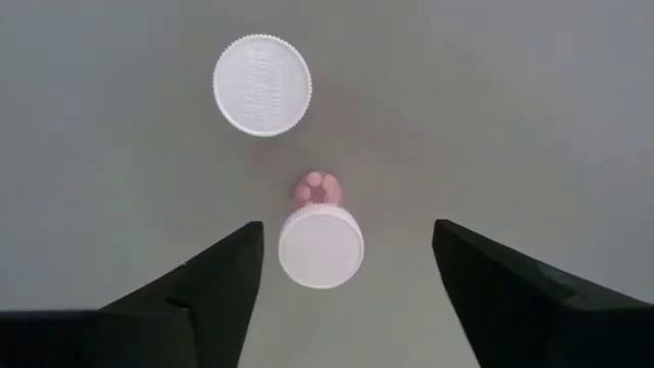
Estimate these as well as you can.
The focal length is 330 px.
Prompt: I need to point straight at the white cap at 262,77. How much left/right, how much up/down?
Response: Left: 1.1 in / up: 2.0 in.

